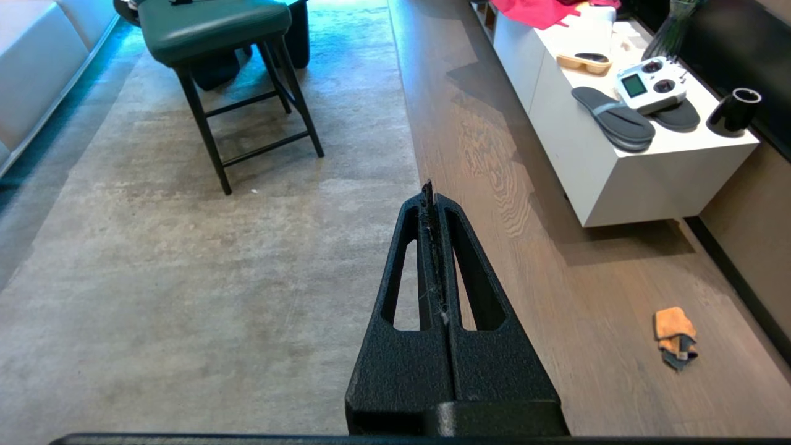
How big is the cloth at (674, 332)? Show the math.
Real size ~ 16.3 cm
Edges: (667, 308), (685, 365)
Apparent size = sqrt((685 - 667)**2 + (365 - 308)**2) = 60 px
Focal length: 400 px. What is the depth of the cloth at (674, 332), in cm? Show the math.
Depth = focal length * real size / apparent size = 400 * 16.3 / 60 = 108.7 cm
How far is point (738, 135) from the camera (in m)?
1.035
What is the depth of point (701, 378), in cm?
105.1
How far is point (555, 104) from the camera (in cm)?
135.4
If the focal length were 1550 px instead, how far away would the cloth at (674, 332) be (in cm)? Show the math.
Depth = focal length * real size / apparent size = 1550 * 16.3 / 60 = 421.1 cm
